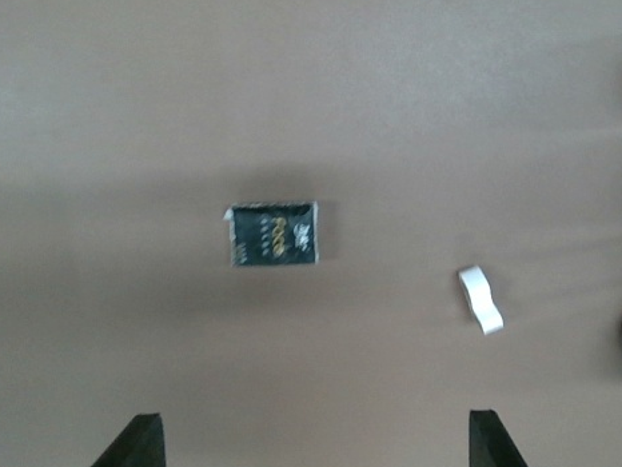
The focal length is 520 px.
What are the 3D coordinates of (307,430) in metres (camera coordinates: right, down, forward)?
(-0.003, 0.193, 0.508)

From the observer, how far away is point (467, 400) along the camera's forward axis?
0.49m

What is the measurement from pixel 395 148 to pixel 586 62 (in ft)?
0.57

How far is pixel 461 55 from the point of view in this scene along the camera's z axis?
0.42 meters

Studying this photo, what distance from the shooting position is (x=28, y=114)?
0.47 meters

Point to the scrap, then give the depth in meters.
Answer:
(482, 300), 0.445 meters

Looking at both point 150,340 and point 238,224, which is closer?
point 238,224

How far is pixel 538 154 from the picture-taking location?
43.3 cm

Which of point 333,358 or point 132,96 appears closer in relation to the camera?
point 132,96

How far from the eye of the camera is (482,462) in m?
0.13

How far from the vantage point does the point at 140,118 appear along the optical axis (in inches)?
18.01

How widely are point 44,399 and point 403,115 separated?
0.44 m

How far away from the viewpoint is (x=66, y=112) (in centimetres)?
46.3

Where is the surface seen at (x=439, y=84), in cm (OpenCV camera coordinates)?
(10.9, -12.6, 42.8)

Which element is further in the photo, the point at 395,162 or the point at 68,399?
the point at 68,399

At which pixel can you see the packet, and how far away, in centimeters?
(272, 236), 44.5 centimeters

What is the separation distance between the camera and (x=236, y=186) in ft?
1.52

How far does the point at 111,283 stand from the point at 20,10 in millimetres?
245

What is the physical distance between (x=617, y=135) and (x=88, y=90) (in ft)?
1.49
